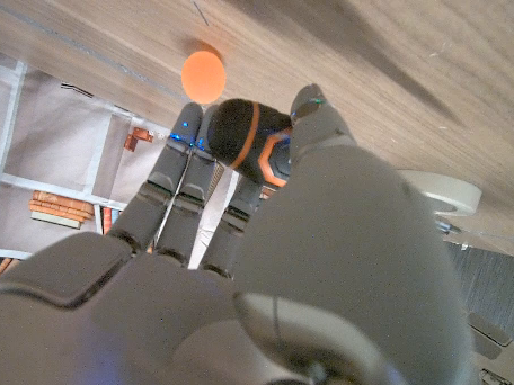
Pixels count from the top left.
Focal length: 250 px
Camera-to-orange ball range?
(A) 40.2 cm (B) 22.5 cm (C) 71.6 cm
B

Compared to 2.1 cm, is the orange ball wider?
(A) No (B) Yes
B

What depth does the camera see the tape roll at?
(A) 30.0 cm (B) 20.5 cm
A

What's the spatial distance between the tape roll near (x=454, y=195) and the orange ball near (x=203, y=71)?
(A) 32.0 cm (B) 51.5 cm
A

